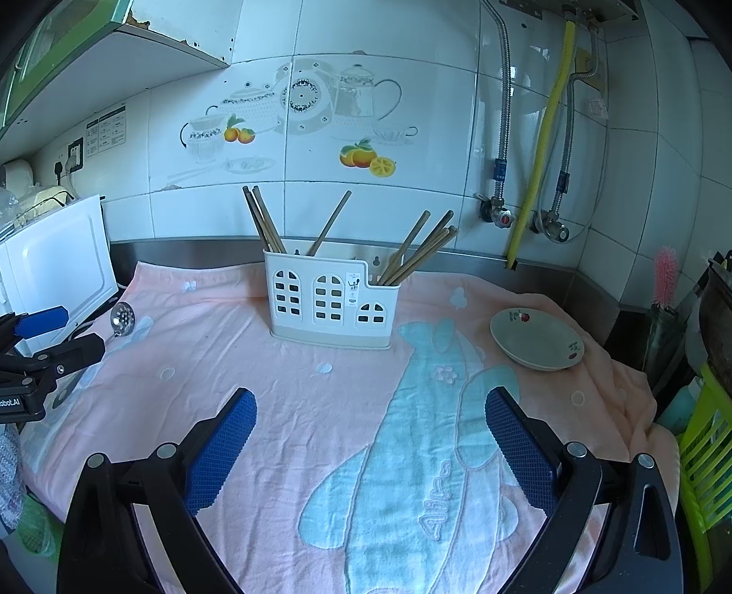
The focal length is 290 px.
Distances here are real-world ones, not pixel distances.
Operator: So how far is the point at (602, 344) from the point at (232, 175)? No need to be exact.
Robot: 31 inches.
Operator: Looking at this photo, is the point at (577, 241) farther from the camera than the point at (527, 387)?
Robot: Yes.
Operator: What is the depth value of the point at (602, 344)? No need to be exact.
Robot: 17 inches.
Operator: What's the 3D distance the point at (402, 150) to the point at (577, 241)? No need to be exact.
Robot: 17 inches.
Operator: Report the point-to-point distance between the point at (527, 387) and the point at (189, 189). No need to be exact.
Robot: 28 inches.
Operator: From this vantage point, how far off is the point at (441, 122)? No need to be exact.
Robot: 17 inches.
Operator: How far away does the point at (232, 175) sit from the point where this was shot? No need to be exact.
Robot: 19 inches.
